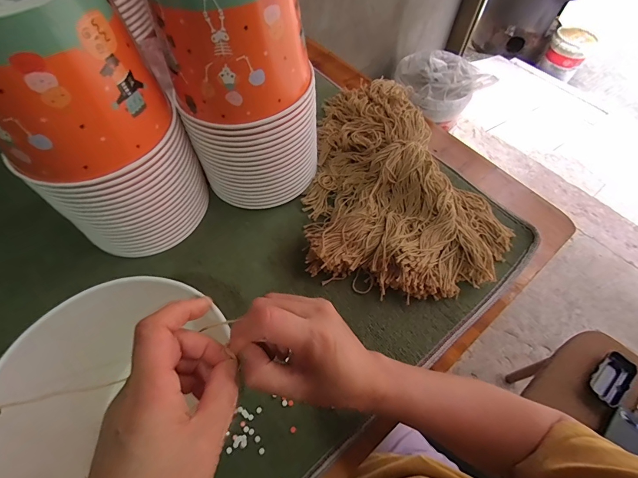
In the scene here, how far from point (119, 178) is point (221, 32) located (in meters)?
0.169

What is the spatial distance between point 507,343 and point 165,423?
3.874 feet

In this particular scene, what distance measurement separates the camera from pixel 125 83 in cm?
28.1

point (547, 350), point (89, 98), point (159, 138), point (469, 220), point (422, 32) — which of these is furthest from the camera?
point (422, 32)

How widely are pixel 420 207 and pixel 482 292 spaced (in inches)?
5.16

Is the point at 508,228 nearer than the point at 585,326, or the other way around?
the point at 508,228

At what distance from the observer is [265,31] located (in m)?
0.289

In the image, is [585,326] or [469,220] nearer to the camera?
[469,220]

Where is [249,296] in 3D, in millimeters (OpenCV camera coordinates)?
(-85, 69, 407)

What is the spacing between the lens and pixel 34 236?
0.449 meters

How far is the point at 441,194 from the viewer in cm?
42.0

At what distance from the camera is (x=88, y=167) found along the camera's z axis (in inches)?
11.75

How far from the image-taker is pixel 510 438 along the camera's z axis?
305mm

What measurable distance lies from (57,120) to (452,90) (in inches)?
47.33

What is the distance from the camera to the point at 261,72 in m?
0.311

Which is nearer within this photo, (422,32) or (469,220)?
(469,220)

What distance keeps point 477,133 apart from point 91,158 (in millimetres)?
1715

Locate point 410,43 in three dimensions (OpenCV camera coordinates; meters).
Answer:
(0.375, -0.805, 1.331)

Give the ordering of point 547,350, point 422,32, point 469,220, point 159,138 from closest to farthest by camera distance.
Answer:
1. point 159,138
2. point 469,220
3. point 547,350
4. point 422,32

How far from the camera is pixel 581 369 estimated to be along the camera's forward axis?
2.255 ft

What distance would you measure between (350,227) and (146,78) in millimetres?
269

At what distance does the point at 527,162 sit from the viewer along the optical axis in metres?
1.520

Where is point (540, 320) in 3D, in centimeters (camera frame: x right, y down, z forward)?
(75.5, 27.5, 113.5)
